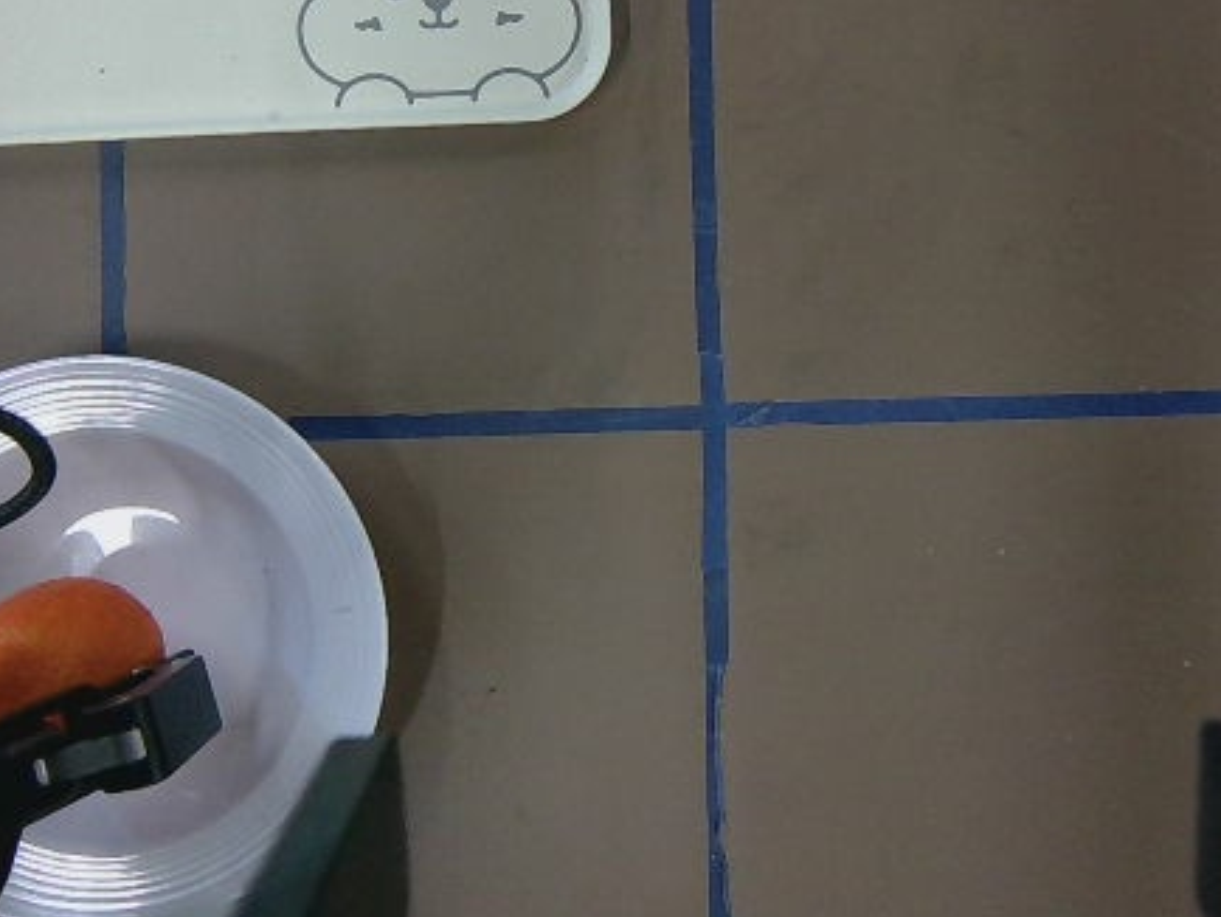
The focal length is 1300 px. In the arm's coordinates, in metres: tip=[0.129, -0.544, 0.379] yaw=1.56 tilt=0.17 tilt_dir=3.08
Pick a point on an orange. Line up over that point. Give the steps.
Orange: pixel (60, 637)
Spot straight below the gripper: (722, 499)
Offset right in the picture ≈ -0.240 m
Offset up in the picture ≈ -0.038 m
Picture right, in the arm's axes = (cos(yaw), sin(yaw)) = (cos(1.56), sin(1.56)) = (0.011, 1.000)
Picture up, in the arm's axes = (-sin(yaw), cos(yaw)) = (-1.000, 0.011)
Move = offset right · picture right + offset up · picture up = -0.240 · (0.011, 1.000) + (-0.038) · (-1.000, 0.011) = (0.035, -0.240) m
Goal = tip + move = (0.129, -0.544) + (0.035, -0.240) = (0.164, -0.784) m
Length of the move = √(0.035² + (-0.240)²) = 0.243 m
Lined up before the move (within 0.02 m)? 0.243 ≥ 0.02, so no
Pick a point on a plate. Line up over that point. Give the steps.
Plate: pixel (192, 499)
Spot straight below the gripper: (722, 499)
Offset right in the picture ≈ -0.213 m
Offset up in the picture ≈ 0.006 m
Picture right, in the arm's axes = (cos(yaw), sin(yaw)) = (cos(1.56), sin(1.56)) = (0.011, 1.000)
Picture up, in the arm's axes = (-sin(yaw), cos(yaw)) = (-1.000, 0.011)
Move = offset right · picture right + offset up · picture up = -0.213 · (0.011, 1.000) + 0.006 · (-1.000, 0.011) = (-0.008, -0.213) m
Goal = tip + move = (0.129, -0.544) + (-0.008, -0.213) = (0.121, -0.757) m
Length of the move = √((-0.008)² + (-0.213)²) = 0.213 m
Lined up before the move (within 0.02 m)? 0.213 ≥ 0.02, so no
